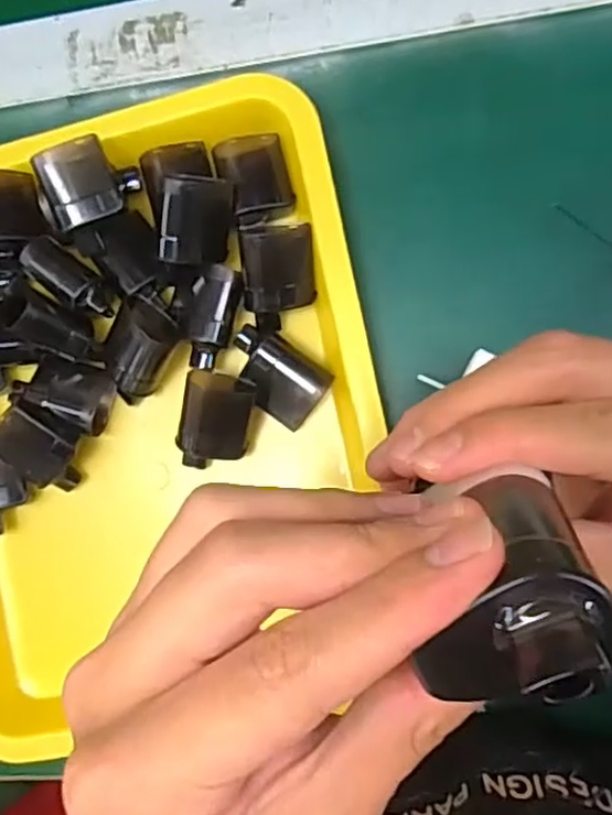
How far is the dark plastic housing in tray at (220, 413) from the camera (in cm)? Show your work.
Edge pixels: (217, 372), (200, 468)
Real size ≈ 5.2 cm
Size in pixels = sqrt((217 - 200)^2 + (468 - 372)^2) = 97 px
Focal length ≈ 720 px
Depth = focal length * real size / size in pixels = 720 * 5.2 / 97 = 38.6 cm
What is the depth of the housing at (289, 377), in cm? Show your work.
Edge pixels: (234, 339), (321, 402)
Real size ≈ 5.7 cm
Size in pixels = sqrt((321 - 234)^2 + (402 - 339)^2) = 107 px
Depth = focal length * real size / size in pixels = 720 * 5.7 / 107 = 38.4 cm
